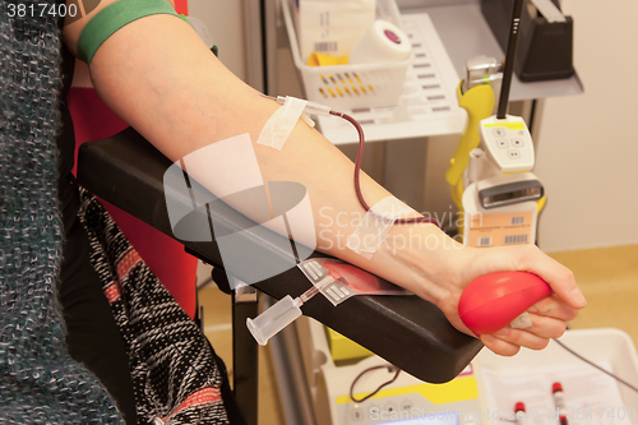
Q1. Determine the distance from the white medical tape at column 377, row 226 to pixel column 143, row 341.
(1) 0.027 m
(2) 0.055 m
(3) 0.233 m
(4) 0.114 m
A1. 3

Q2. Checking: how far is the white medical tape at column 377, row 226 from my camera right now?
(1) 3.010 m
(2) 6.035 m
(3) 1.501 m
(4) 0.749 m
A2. 4

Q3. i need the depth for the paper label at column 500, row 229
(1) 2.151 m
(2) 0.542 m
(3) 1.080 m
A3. 3

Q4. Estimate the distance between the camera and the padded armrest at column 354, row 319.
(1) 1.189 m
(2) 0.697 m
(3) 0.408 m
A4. 2

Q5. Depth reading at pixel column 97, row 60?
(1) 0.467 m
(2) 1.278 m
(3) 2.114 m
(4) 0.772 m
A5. 4

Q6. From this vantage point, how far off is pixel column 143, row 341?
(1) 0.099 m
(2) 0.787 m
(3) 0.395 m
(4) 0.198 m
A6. 2

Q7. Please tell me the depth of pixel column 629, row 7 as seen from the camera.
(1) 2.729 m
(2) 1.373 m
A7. 2

